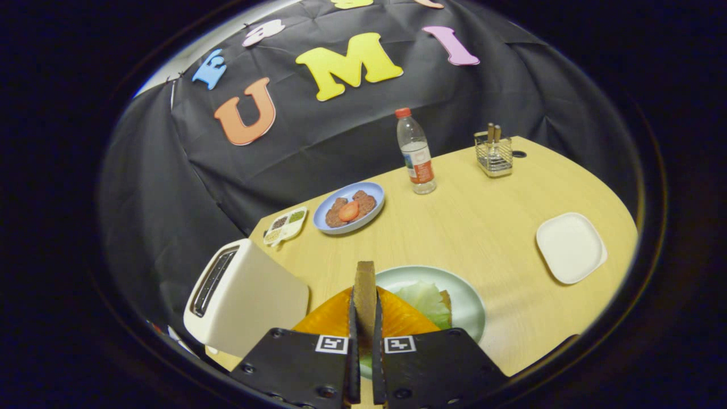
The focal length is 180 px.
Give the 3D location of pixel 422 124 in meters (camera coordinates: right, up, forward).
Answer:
(0.216, 0.384, 0.640)

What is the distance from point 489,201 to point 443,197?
11.6 centimetres

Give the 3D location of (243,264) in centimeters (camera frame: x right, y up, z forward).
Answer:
(-15.2, -7.9, 17.3)

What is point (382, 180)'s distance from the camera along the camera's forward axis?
617 mm

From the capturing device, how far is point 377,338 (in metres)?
0.069

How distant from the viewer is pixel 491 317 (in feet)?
0.483

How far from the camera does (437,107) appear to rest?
592mm

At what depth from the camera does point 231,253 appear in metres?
0.217

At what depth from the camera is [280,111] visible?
0.591 metres

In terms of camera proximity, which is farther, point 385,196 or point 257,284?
point 385,196

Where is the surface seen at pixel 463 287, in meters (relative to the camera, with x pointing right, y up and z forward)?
(0.126, -0.121, 0.197)

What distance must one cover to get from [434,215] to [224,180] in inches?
37.44

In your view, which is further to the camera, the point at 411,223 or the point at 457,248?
the point at 411,223

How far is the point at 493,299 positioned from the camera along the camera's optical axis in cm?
16.9

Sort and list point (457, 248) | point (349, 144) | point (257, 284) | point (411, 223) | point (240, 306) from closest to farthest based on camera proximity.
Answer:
point (240, 306) < point (257, 284) < point (457, 248) < point (411, 223) < point (349, 144)

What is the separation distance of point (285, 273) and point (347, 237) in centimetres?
19.4

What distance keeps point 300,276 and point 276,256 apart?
147 millimetres

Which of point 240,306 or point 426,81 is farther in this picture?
point 426,81

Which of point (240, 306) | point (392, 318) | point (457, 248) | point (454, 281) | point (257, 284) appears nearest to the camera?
point (392, 318)

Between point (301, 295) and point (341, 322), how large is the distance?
8.28 inches

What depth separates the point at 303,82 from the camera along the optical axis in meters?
0.530

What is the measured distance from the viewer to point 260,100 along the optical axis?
54.7 centimetres

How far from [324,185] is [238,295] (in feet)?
2.243
